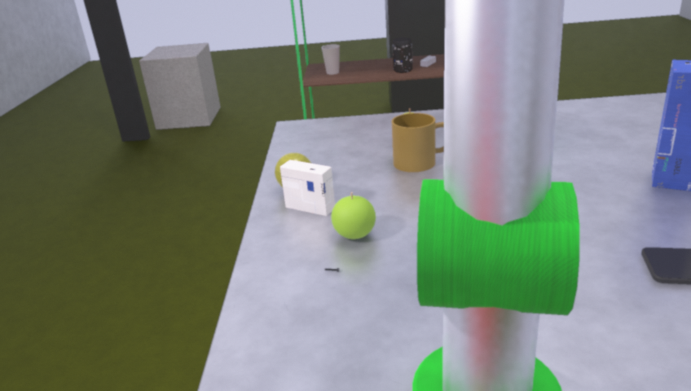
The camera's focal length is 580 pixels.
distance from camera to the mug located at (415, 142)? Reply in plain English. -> The camera depth at the mug located at (415, 142) is 39.4 in.
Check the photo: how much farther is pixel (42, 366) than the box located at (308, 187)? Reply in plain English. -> The difference in camera distance, pixel (42, 366) minus the box located at (308, 187), is 31.9 in.
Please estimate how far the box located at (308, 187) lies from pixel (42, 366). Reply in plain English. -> The real-world distance between the box located at (308, 187) and pixel (42, 366) is approximately 50.3 in.
